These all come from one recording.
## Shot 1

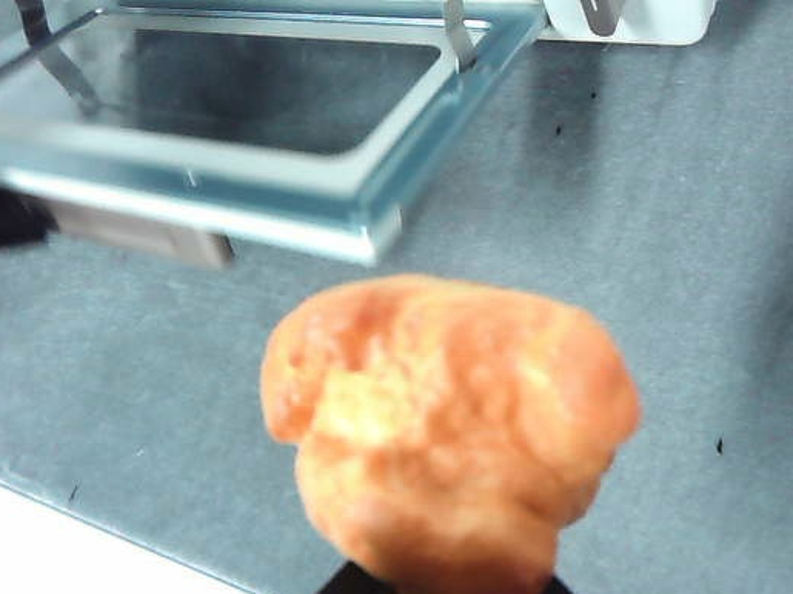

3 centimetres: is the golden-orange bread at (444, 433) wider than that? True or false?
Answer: true
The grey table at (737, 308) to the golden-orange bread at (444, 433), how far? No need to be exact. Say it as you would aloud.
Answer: twenty-four centimetres
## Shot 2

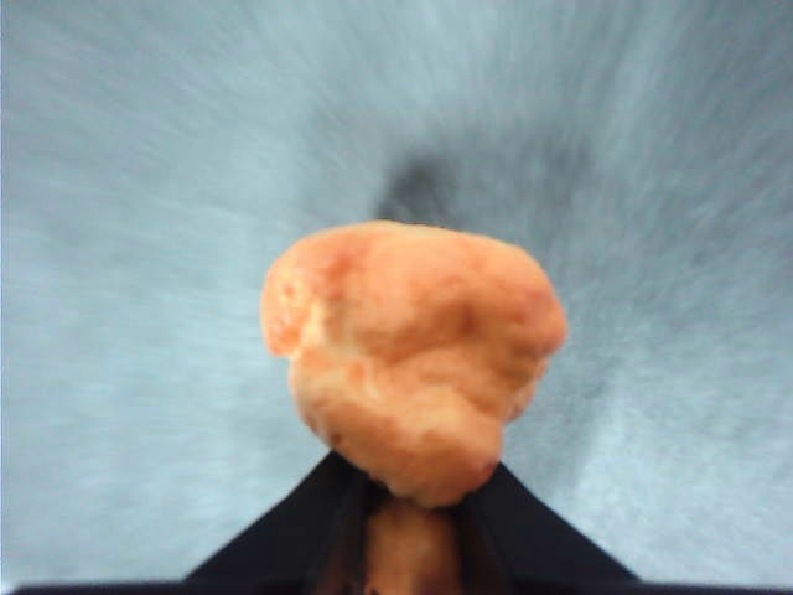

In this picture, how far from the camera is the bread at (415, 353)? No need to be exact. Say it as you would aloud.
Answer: nine centimetres
